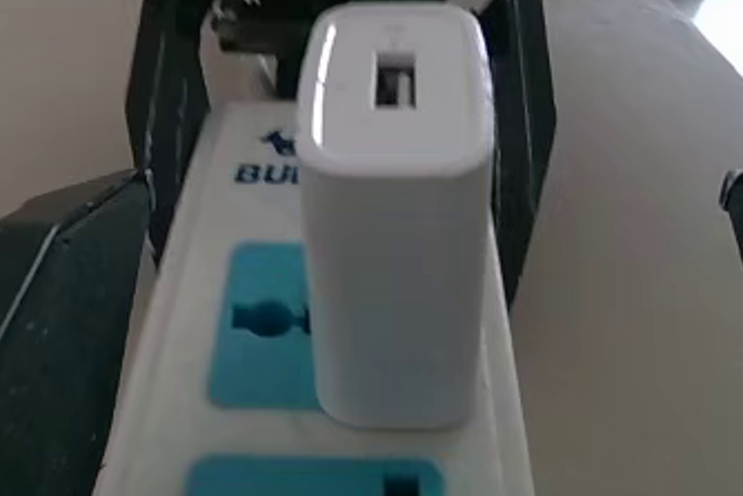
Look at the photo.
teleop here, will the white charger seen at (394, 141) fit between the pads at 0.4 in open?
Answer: no
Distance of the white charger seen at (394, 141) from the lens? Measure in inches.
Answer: approximately 4.0 in
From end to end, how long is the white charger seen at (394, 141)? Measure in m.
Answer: approximately 0.059 m
